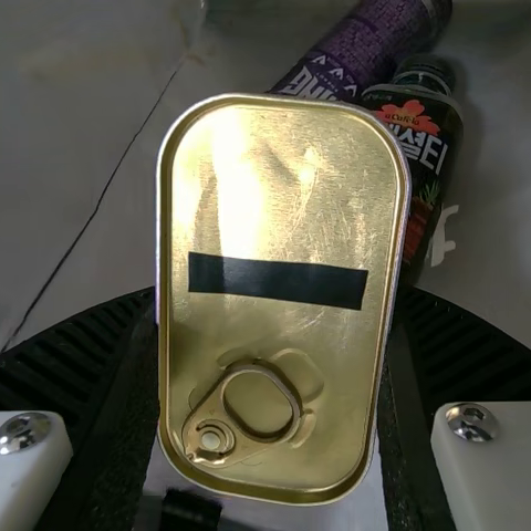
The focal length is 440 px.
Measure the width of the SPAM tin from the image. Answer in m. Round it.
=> Around 0.05 metres.
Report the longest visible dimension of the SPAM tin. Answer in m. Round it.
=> Around 0.10 metres.
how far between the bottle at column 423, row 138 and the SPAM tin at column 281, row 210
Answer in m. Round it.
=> Around 0.15 metres.
